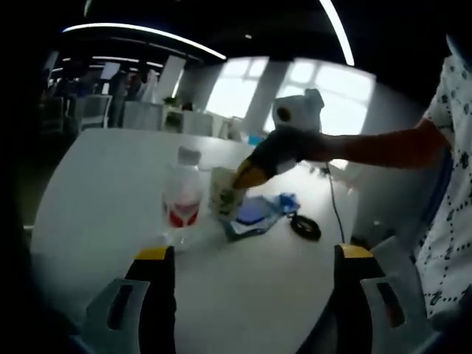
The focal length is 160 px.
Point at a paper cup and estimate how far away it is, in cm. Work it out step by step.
Pixel: (226, 198)
Edges: (228, 169), (228, 220)
Size in pixels = 220 - 169 = 51 px
Actual size: about 8.1 cm
Distance = focal length * actual size / size in pixels = 160 * 8.1 / 51 = 25.4 cm
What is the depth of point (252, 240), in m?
0.335
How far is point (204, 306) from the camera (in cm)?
16.2
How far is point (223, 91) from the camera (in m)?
3.651
